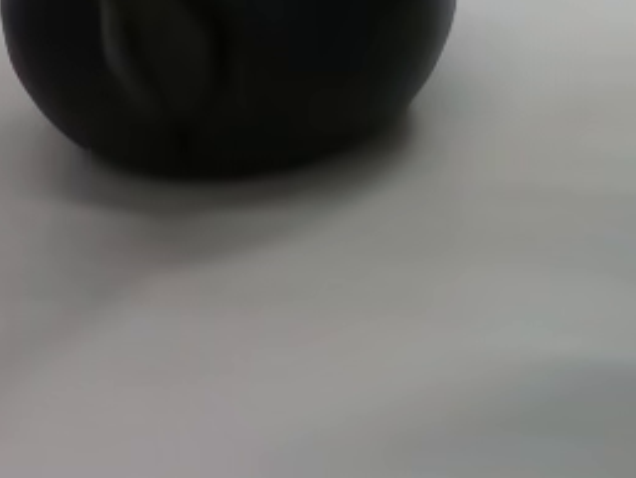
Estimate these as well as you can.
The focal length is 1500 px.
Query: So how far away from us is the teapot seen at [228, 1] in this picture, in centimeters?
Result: 38.7 cm
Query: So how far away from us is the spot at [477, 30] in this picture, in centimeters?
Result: 51.5 cm
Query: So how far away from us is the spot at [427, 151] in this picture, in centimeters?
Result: 43.3 cm
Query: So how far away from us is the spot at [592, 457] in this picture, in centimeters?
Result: 30.4 cm
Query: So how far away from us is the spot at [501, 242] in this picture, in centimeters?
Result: 38.3 cm
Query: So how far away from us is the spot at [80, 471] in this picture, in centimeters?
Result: 31.3 cm
